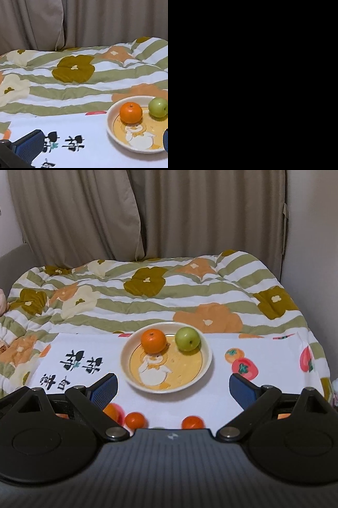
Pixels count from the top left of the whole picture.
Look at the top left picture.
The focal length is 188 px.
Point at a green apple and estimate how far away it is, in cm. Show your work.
Pixel: (158, 107)
Edge pixels: (159, 97), (159, 119)
Apparent size = 119 - 97 = 22 px
True size ≈ 5.5 cm
Depth = focal length * true size / apparent size = 188 * 5.5 / 22 = 47.0 cm
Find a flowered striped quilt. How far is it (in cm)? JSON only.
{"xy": [68, 77], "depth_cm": 104.2}
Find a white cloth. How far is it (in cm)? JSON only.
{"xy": [81, 155], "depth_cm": 39.6}
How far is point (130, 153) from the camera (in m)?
0.40
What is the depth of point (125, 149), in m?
0.41
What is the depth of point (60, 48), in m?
1.35
